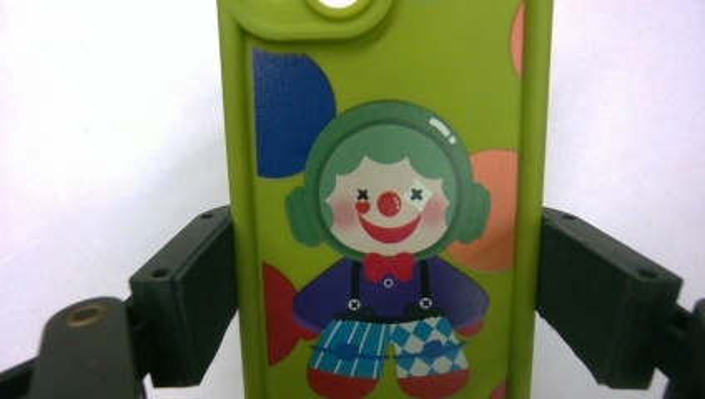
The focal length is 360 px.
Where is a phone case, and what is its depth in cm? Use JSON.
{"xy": [384, 90], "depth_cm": 7.9}
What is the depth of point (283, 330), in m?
0.09
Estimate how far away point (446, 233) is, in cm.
8.3
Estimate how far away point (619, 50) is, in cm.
16.5
